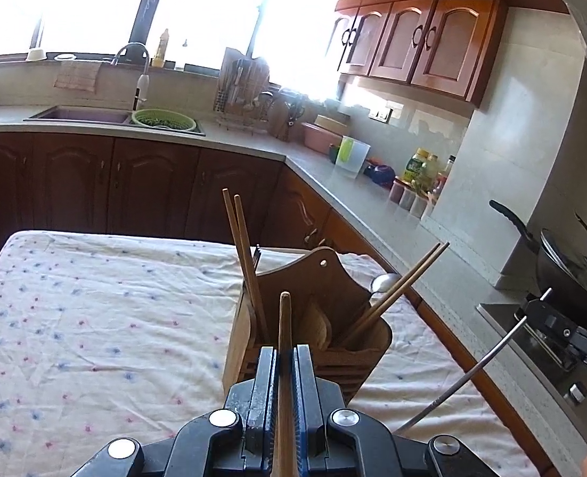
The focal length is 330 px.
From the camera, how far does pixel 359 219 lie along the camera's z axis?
885 mm

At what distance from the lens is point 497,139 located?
81.7 centimetres

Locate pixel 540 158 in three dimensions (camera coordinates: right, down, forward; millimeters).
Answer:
(665, -235, 684)

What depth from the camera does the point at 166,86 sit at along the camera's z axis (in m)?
1.507

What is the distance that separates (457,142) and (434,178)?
0.193 m

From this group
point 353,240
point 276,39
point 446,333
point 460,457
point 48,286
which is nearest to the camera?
point 460,457

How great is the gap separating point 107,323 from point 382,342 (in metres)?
0.332

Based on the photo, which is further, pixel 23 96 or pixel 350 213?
pixel 23 96

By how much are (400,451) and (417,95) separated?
1487mm

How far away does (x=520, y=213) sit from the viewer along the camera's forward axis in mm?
742

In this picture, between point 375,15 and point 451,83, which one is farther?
point 375,15

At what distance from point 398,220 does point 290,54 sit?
4.617ft

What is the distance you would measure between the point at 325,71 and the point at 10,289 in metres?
1.900

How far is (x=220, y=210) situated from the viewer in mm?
1397

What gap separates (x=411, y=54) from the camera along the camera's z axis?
3.532 feet

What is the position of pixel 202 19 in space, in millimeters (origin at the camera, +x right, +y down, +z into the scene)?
(-506, -1285, 1553)

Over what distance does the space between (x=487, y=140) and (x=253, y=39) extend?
147.8cm

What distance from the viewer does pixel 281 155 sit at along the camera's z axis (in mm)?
1367

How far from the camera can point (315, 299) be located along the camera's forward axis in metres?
0.324

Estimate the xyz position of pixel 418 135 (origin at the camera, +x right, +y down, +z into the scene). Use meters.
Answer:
(0.587, -0.494, 1.419)

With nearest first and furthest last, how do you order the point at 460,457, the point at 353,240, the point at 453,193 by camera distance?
the point at 460,457, the point at 353,240, the point at 453,193

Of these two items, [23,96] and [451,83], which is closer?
[451,83]

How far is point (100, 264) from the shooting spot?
1.507 feet
